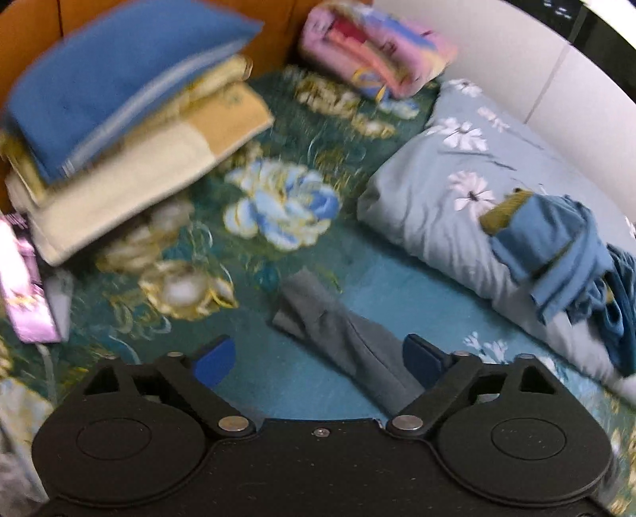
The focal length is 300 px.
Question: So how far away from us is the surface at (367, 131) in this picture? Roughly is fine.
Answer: It's roughly 66 cm from the lens.

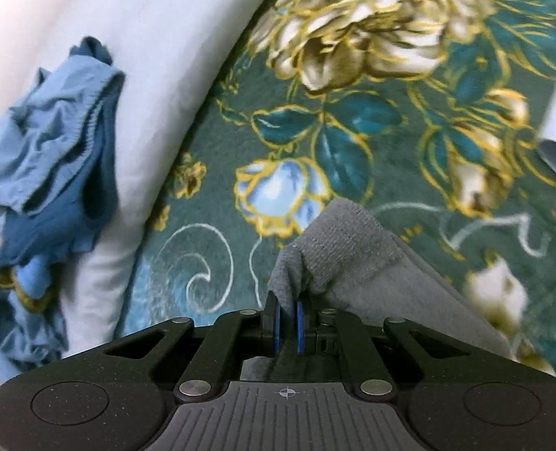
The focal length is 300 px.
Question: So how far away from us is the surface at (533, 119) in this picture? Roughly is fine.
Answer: It's roughly 15 cm from the lens.

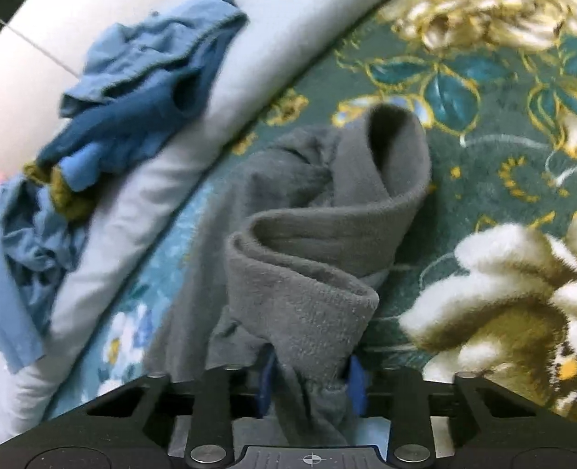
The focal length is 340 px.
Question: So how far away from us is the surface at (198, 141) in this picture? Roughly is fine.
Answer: It's roughly 32 cm from the lens.

